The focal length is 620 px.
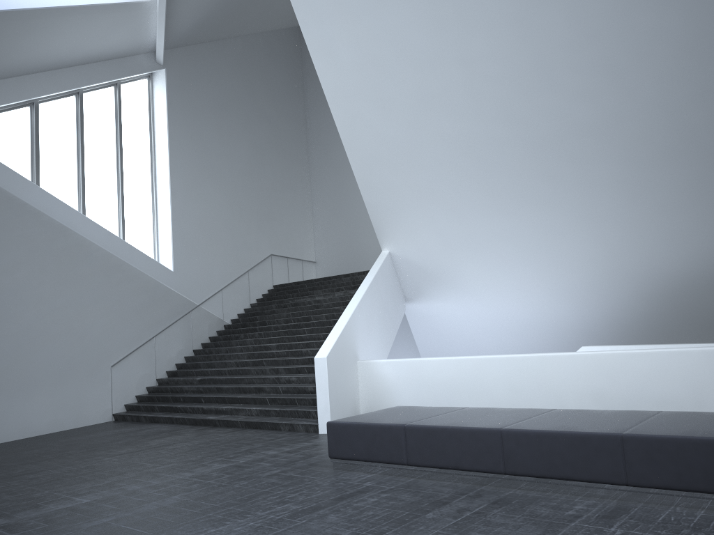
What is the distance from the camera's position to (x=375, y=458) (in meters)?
6.99

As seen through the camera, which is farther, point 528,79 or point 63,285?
point 63,285

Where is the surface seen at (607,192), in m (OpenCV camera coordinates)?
(4.35, -1.30, 10.74)

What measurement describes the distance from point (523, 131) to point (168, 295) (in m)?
10.5

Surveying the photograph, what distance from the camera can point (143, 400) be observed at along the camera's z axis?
15.1 meters

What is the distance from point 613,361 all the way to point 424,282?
25.2ft

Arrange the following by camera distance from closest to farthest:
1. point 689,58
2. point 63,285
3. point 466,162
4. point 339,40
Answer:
point 689,58
point 339,40
point 466,162
point 63,285

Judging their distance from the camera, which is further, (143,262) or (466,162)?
(143,262)

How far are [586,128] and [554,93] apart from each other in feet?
2.59

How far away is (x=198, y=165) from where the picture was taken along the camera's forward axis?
61.1ft

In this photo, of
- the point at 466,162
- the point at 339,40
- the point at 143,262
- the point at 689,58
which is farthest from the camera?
the point at 143,262

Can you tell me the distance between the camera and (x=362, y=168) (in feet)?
45.5

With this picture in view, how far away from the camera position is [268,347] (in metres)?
15.5

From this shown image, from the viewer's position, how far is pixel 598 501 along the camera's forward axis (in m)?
5.33

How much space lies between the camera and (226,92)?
2046 cm

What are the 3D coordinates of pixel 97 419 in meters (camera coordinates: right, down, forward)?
(-5.93, 3.49, 14.15)

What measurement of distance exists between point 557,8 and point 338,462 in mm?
6773

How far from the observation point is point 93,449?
33.8 feet

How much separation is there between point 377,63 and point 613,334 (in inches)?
313

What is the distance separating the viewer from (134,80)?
1728 centimetres

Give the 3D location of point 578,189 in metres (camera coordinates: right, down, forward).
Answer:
(3.95, -1.40, 11.03)

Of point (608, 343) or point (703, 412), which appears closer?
point (703, 412)

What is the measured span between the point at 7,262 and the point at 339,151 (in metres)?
14.2
